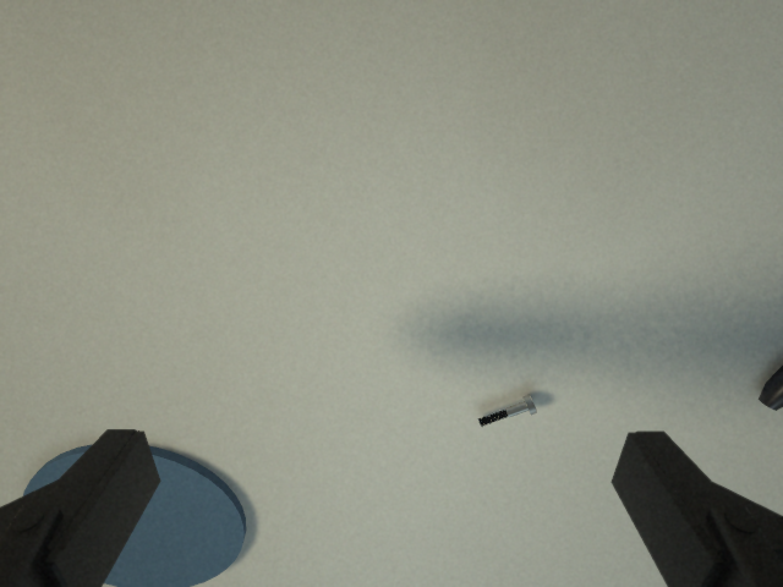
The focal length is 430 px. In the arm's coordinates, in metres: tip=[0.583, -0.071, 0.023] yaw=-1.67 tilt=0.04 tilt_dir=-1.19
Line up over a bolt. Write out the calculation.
Bolt: at (510, 411)
Spot straight below the gripper: (382, 325)
Gap right in the image ≈ 0.051 m
Gap up in the image ≈ -0.036 m
Image right, in the arm's axes = (cos(yaw), sin(yaw)) = (cos(-1.67), sin(-1.67)) = (-0.099, -0.995)
Image up, in the arm's axes = (-sin(yaw), cos(yaw)) = (0.995, -0.099)
Move = gap right × image right + gap up × image up = 0.051 × (-0.099, -0.995) + (-0.036) × (0.995, -0.099) = (-0.041, -0.047) m
New position = tip + move = (0.583, -0.071) + (-0.041, -0.047) = (0.542, -0.118) m
Distance to move = √((-0.041)² + (-0.047)²) = 0.062 m
Lined up to begin with (within 0.02 m)? 0.062 ≥ 0.02, so no
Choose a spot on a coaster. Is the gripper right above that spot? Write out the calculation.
Coaster: at (173, 525)
Spot straight below the gripper: (382, 325)
Gap right in the image ≈ -0.093 m
Gap up in the image ≈ -0.100 m
Image right, in the arm's axes = (cos(yaw), sin(yaw)) = (cos(-1.67), sin(-1.67)) = (-0.099, -0.995)
Image up, in the arm's axes = (-sin(yaw), cos(yaw)) = (0.995, -0.099)
Move = gap right × image right + gap up × image up = -0.093 × (-0.099, -0.995) + (-0.100) × (0.995, -0.099) = (-0.090, 0.102) m
New position = tip + move = (0.583, -0.071) + (-0.090, 0.102) = (0.493, 0.031) m
Distance to move = √((-0.090)² + 0.102²) = 0.136 m
Lined up (within 0.02 m)? 0.136 ≥ 0.02, so no
